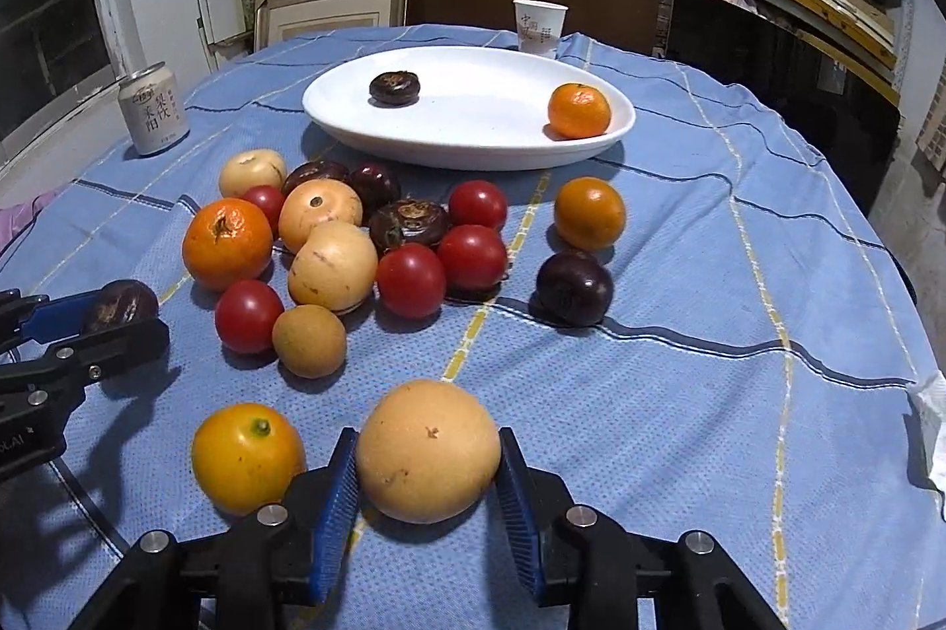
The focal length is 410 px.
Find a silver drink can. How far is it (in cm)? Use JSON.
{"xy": [149, 99], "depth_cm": 27.1}
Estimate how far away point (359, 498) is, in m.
0.122
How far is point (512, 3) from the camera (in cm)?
96.2
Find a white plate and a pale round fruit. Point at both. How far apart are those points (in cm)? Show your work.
White plate: pixel (479, 114), depth ≈ 28.9 cm
Pale round fruit: pixel (428, 445), depth ≈ 9.4 cm
Gap across the image ≈ 20.7 cm
Depth gap = 28.9 - 9.4 = 19.5 cm
Distance = √(gap across the image² + depth gap²) = √(20.7² + 19.5²) = 28.4 cm
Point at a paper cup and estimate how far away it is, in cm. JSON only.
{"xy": [538, 22], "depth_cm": 39.7}
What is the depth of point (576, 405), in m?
0.143
